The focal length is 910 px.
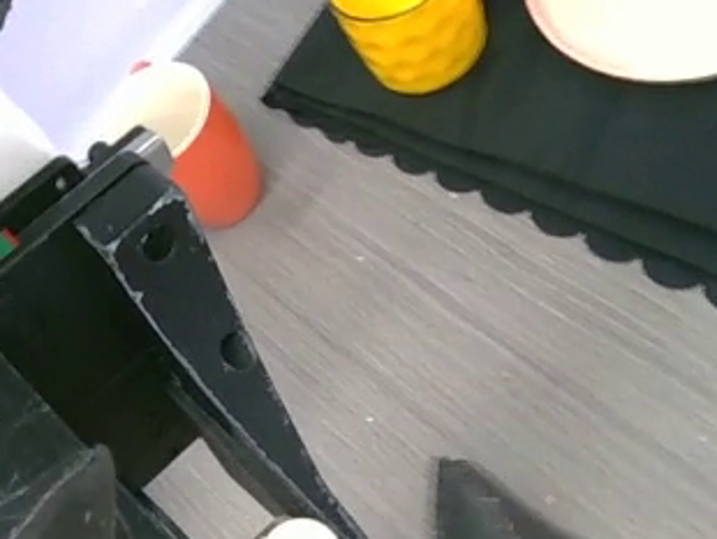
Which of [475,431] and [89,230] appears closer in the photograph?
[89,230]

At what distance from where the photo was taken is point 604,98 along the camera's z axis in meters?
0.58

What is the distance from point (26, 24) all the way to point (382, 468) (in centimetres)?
45.3

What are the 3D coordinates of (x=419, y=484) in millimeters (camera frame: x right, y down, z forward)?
(36, 126, 526)

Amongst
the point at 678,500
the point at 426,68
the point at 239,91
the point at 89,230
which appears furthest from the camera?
the point at 239,91

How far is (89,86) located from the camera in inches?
30.84

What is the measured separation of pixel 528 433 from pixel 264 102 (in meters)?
0.33

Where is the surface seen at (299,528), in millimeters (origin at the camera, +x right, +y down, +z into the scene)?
(-11, 50, 171)

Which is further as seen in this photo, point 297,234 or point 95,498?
point 297,234

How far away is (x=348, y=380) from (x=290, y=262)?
10.2 cm

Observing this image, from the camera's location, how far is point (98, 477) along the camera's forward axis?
0.427 feet

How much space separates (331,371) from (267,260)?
102 mm

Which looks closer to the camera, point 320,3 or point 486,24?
point 486,24

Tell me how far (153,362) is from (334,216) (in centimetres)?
41.5

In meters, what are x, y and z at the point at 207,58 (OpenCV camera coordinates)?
(-0.123, -0.168, 0.744)

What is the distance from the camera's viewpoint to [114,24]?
769mm

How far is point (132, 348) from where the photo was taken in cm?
21.2

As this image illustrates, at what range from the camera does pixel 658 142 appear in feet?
1.83

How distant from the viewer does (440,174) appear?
61.3cm

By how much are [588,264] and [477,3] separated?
188 millimetres

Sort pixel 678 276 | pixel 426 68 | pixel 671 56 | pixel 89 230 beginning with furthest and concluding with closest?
1. pixel 426 68
2. pixel 671 56
3. pixel 678 276
4. pixel 89 230

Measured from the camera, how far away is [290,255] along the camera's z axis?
0.63m

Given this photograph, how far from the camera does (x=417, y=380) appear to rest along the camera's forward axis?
554 millimetres
